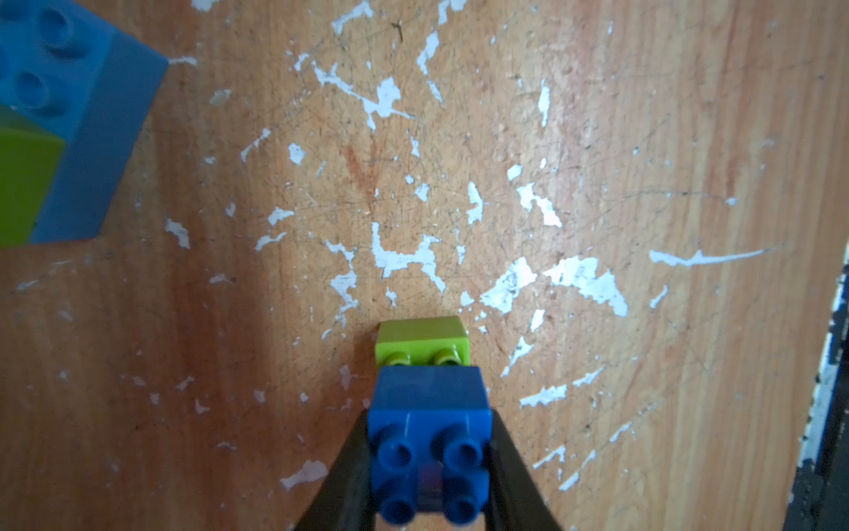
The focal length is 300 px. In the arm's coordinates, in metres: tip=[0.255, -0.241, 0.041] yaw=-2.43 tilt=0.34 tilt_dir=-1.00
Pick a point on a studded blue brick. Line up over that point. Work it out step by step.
Studded blue brick: at (430, 400)
Spot straight below the gripper: (429, 425)
Error right in the image ≈ 0.000 m
Error up in the image ≈ 0.016 m
Image right, in the arm's axes = (cos(yaw), sin(yaw)) = (cos(-2.43), sin(-2.43)) = (-0.757, -0.653)
Image up, in the arm's axes = (-sin(yaw), cos(yaw)) = (0.653, -0.757)
Move = error right · image right + error up · image up = 0.000 · (-0.757, -0.653) + 0.016 · (0.653, -0.757) = (0.010, -0.012) m
New position = tip + move = (0.255, -0.241) + (0.010, -0.012) = (0.265, -0.253) m
Distance to move = √(0.010² + (-0.012)²) = 0.016 m
Lined up before the move (within 0.02 m)? 0.016 < 0.02, so yes
